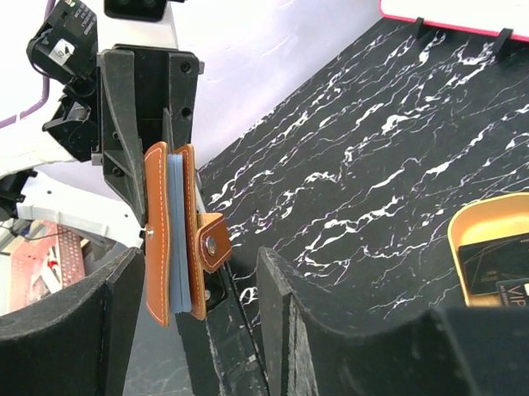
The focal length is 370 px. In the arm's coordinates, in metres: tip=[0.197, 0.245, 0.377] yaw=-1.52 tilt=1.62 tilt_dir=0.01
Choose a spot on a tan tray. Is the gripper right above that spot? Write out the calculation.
Tan tray: at (510, 215)
Spot straight below the gripper: below the image
Offset right in the image ≈ 0.153 m
Offset up in the image ≈ 0.173 m
Image right, in the arm's axes = (cos(yaw), sin(yaw)) = (cos(-1.52), sin(-1.52)) = (0.051, -0.999)
Image up, in the arm's axes = (-sin(yaw), cos(yaw)) = (0.999, 0.051)
Move = offset right · image right + offset up · image up = 0.153 · (0.051, -0.999) + 0.173 · (0.999, 0.051) = (0.181, -0.144) m
Goal = tip + move = (0.197, 0.245) + (0.181, -0.144) = (0.378, 0.101) m
Length of the move = √(0.181² + (-0.144)²) = 0.231 m
Lined up (within 0.02 m)? 0.231 ≥ 0.02, so no
